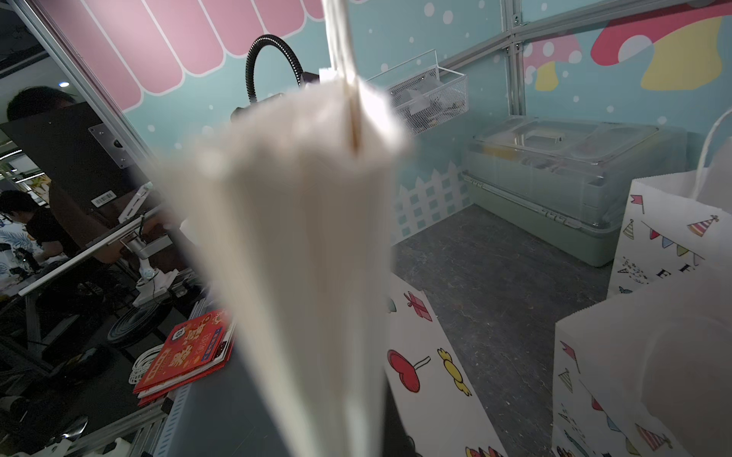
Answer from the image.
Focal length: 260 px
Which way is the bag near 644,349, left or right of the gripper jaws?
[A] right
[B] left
[A] right
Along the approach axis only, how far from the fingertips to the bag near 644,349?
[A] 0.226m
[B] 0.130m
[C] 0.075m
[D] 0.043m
[C] 0.075m
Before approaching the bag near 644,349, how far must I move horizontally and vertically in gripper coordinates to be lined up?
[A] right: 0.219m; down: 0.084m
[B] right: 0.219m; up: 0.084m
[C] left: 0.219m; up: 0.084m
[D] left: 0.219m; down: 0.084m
[A] right: 0.219m; down: 0.084m
